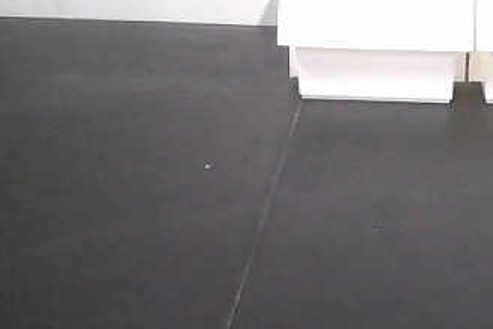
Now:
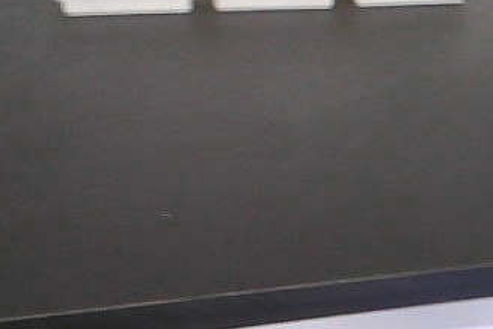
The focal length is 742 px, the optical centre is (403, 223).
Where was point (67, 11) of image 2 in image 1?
[302, 91]
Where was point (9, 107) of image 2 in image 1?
[233, 284]
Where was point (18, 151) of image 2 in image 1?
out of view
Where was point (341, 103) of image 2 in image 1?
out of view
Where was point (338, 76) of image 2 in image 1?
out of view
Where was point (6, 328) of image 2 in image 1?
out of view
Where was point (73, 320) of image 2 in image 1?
out of view
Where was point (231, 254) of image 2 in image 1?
out of view
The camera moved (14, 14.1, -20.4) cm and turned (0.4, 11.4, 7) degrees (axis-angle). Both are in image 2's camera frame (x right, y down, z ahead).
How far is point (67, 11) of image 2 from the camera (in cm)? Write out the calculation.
Match in image 1: (302, 91)
Lens distortion: small
With the camera's turn undone = (302, 91) rotated by (-0.4, -11.4, -7) degrees = (130, 113)
Parallax in y = 113 - 11 = 102 px
Pixels from centre = 113 - 223 = -110 px
Depth = (focal length * move down - pixels from centre * move ahead) / parallax = (742 * 14.1 - (-110) * (-20.4)) / 102 = (10462.2 - 2244) / 102 = 8218.2 / 102 = 80.6 cm
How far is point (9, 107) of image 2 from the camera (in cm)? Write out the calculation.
Match in image 1: (233, 284)
Lens distortion: small
With the camera's turn undone = (233, 284) rotated by (-0.4, -11.4, -7) degrees = (78, 325)
Parallax in y = 325 - 107 = 218 px
Pixels from centre = 325 - 223 = 102 px
Depth = (focal length * move down - pixels from centre * move ahead) / parallax = (742 * 14.1 - 102 * (-20.4)) / 218 = (10462.2 - (-2080.8)) / 218 = 12543 / 218 = 57.5 cm
